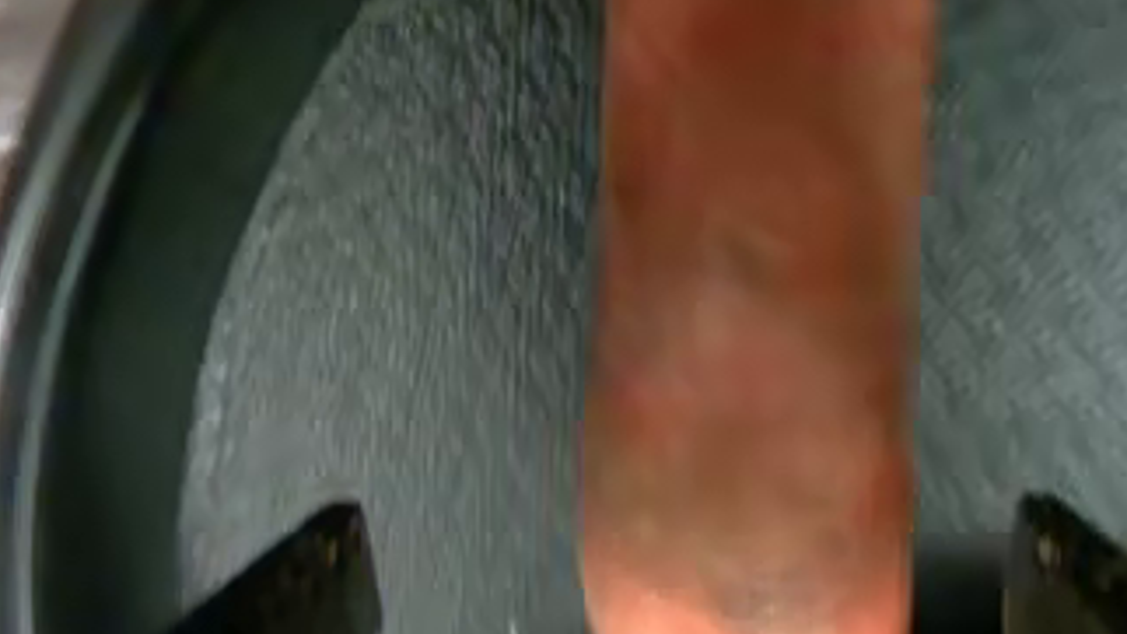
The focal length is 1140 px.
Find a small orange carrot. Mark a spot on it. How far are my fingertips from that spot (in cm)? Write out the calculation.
Where the fingertips would meet: pixel (688, 560), depth ≈ 9.5 cm
Small orange carrot: pixel (768, 50), depth ≈ 7.1 cm
Forward = object depth - fingertip depth = 7.1 - 9.5 = -2.4 cm
Right of the fingertips ≈ 0.5 cm
Down from the fingertips ≈ -4.0 cm
Distance = √(forward² + right² + down²) = √((-2.4)² + 0.5² + (-4.0)²) = 4.7 cm
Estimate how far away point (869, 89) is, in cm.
7.3
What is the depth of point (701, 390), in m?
0.080
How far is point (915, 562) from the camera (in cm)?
12.0
